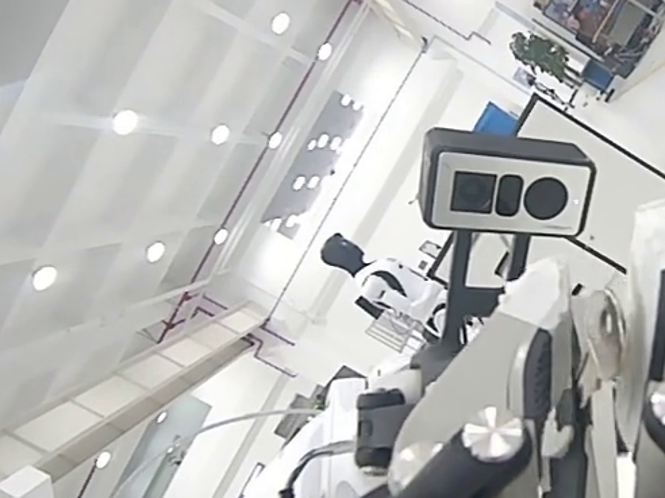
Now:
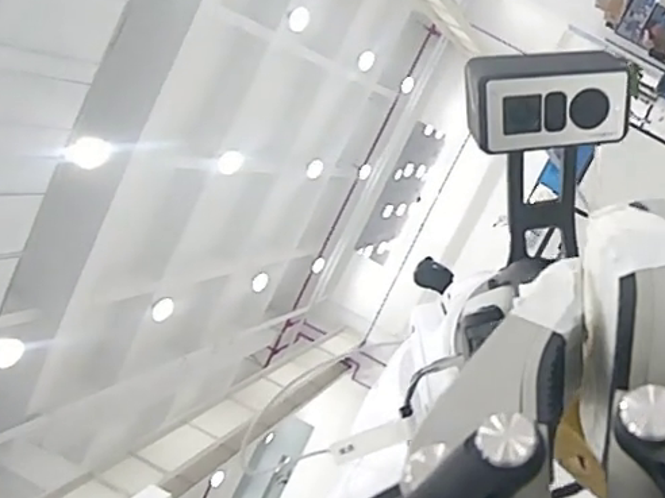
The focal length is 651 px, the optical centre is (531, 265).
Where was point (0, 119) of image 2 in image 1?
out of view
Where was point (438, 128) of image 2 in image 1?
[356, 99]
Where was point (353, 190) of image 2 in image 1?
[261, 159]
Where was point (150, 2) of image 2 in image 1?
out of view
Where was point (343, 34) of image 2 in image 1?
out of view
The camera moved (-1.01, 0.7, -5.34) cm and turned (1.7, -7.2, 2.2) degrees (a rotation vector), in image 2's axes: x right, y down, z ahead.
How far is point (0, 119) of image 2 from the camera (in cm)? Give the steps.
In image 1: out of view, so can't triangulate
Estimated depth ≈ 349.1 cm
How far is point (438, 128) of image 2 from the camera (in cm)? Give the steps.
In image 1: (356, 99)
Lens distortion: small
Corrected for the turn = (356, 99) rotated by (-1.7, 7.2, -2.2) degrees = (437, 128)
Shift in x = 437 - 438 = -1 px, too small to triangulate
Estimated depth ≈ 744.2 cm
